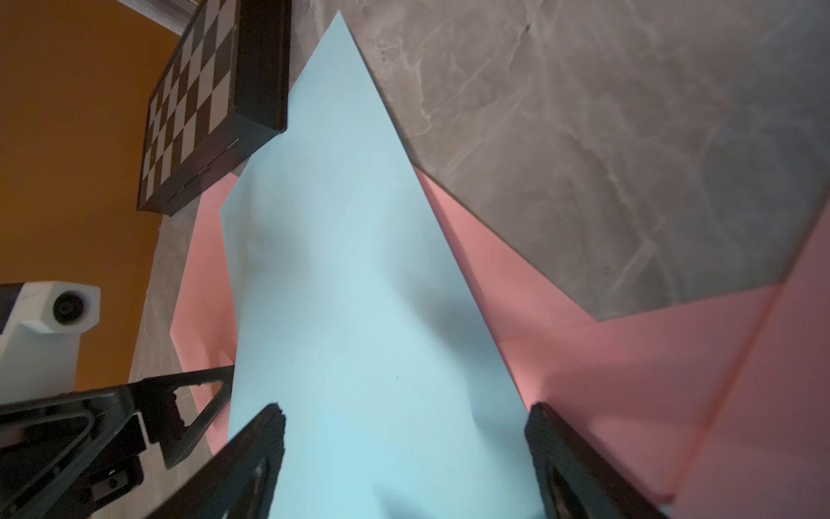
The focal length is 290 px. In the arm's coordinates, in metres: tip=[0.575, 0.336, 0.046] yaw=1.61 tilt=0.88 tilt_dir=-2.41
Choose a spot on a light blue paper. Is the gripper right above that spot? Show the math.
Light blue paper: at (367, 347)
Where the gripper would land: (453, 397)
Error right in the picture ≈ -0.050 m
Error up in the picture ≈ 0.014 m
Picture right, in the arm's axes = (cos(yaw), sin(yaw)) = (cos(1.61), sin(1.61)) = (-0.039, 0.999)
Picture up, in the arm's axes = (-sin(yaw), cos(yaw)) = (-0.999, -0.039)
Move = error right × picture right + error up × picture up = -0.050 × (-0.039, 0.999) + 0.014 × (-0.999, -0.039) = (-0.012, -0.050) m
Target = tip + move = (0.575, 0.336) + (-0.012, -0.050) = (0.563, 0.286) m
Distance to move = √((-0.012)² + (-0.050)²) = 0.051 m
Lined up (within 0.02 m)? 0.051 ≥ 0.02, so no
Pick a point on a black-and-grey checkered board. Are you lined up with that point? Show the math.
Black-and-grey checkered board: at (188, 103)
Where the gripper would land: (453, 397)
Error right in the picture ≈ -0.259 m
Error up in the picture ≈ 0.212 m
Picture right, in the arm's axes = (cos(yaw), sin(yaw)) = (cos(1.61), sin(1.61)) = (-0.039, 0.999)
Picture up, in the arm's axes = (-sin(yaw), cos(yaw)) = (-0.999, -0.039)
Move = error right × picture right + error up × picture up = -0.259 × (-0.039, 0.999) + 0.212 × (-0.999, -0.039) = (-0.202, -0.267) m
Target = tip + move = (0.575, 0.336) + (-0.202, -0.267) = (0.373, 0.069) m
Distance to move = √((-0.202)² + (-0.267)²) = 0.335 m
Lined up (within 0.02 m)? 0.335 ≥ 0.02, so no
